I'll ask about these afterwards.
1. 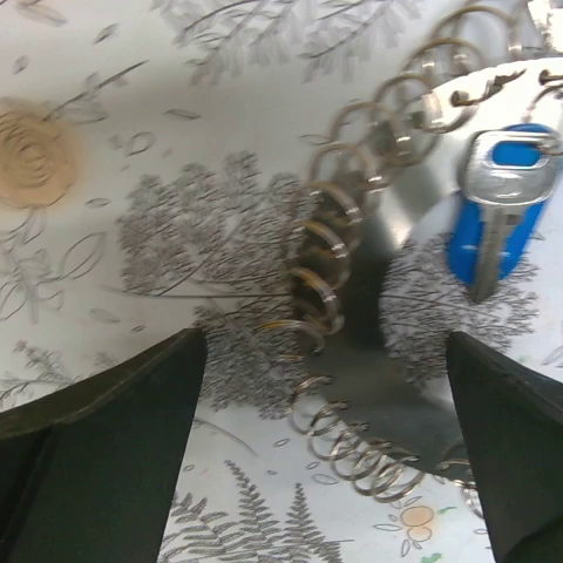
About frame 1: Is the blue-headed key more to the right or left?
right
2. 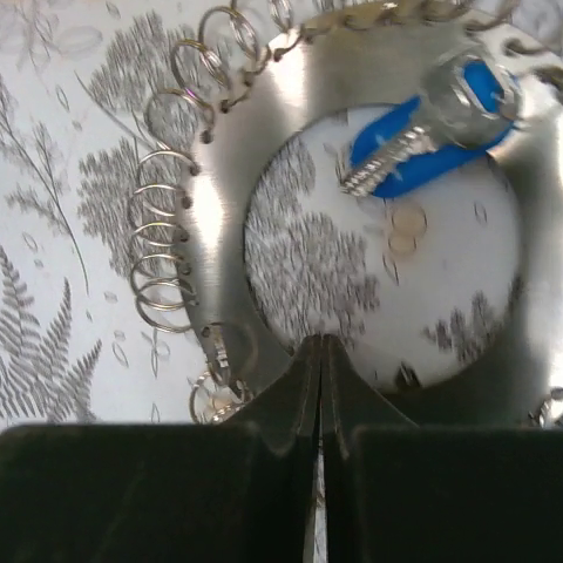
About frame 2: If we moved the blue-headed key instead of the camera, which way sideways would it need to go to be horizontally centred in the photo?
left
